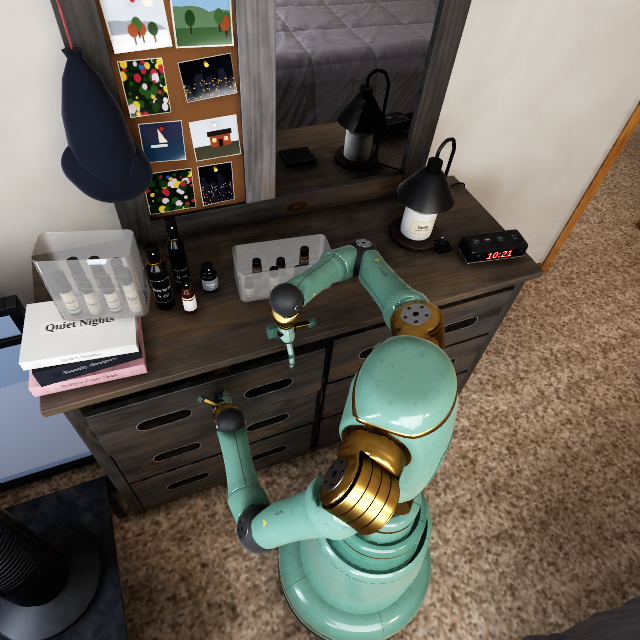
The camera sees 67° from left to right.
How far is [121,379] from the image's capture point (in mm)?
1079

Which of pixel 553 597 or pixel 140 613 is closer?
pixel 140 613

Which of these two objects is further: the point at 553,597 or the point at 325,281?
the point at 553,597

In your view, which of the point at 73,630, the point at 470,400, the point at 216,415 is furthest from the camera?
the point at 470,400

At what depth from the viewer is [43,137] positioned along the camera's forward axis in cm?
113.2

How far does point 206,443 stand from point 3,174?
882 millimetres

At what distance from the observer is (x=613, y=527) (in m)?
1.736

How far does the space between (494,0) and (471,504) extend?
1.610 metres

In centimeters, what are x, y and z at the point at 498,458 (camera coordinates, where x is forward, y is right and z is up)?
(187.3, 69.7, -54.1)

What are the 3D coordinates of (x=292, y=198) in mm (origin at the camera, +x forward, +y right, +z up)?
(1439, -83, 365)

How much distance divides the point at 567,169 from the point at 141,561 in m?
2.188

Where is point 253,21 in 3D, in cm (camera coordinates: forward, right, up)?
(103.4, -14.3, 64.4)

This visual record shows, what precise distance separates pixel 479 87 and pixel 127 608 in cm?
195.1

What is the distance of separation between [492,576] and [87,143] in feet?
5.686

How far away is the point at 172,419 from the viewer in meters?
1.248

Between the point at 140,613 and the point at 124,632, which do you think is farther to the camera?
the point at 140,613

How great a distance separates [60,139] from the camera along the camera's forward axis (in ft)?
3.771

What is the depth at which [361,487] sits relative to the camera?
66.7 cm

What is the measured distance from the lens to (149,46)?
0.999 meters

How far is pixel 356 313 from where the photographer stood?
4.115 ft

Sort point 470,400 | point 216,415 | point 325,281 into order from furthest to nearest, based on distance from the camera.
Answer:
point 470,400 > point 216,415 > point 325,281

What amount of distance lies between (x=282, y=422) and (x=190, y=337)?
0.498 metres

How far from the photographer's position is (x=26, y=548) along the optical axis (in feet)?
3.299
